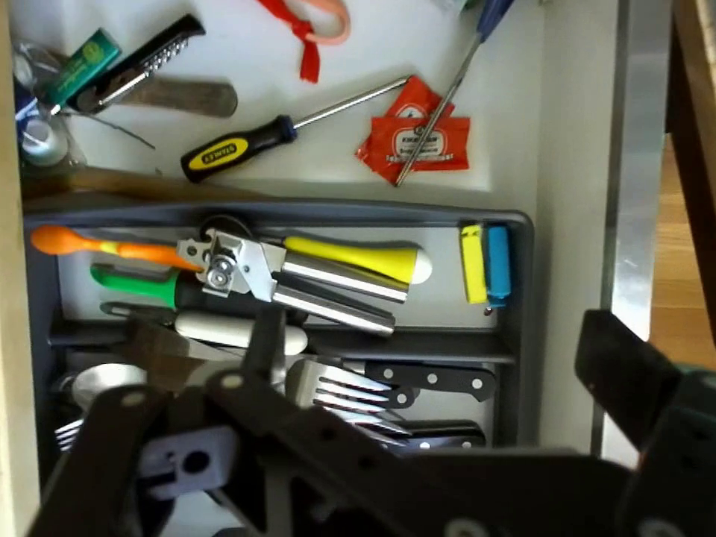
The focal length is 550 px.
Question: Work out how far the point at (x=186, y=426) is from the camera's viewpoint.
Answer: 109mm.

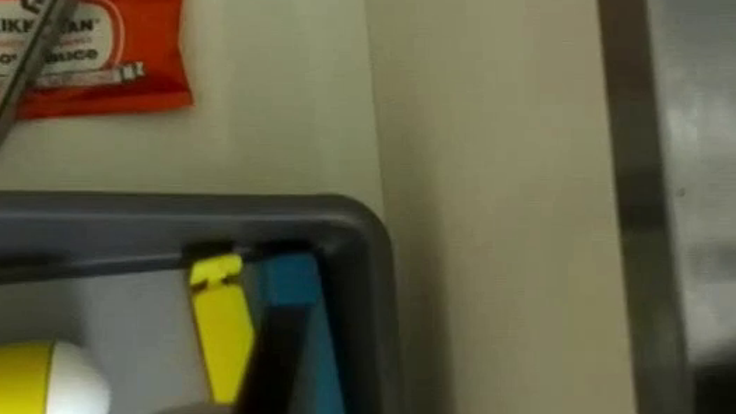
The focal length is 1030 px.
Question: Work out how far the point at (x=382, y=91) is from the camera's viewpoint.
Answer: 292mm.

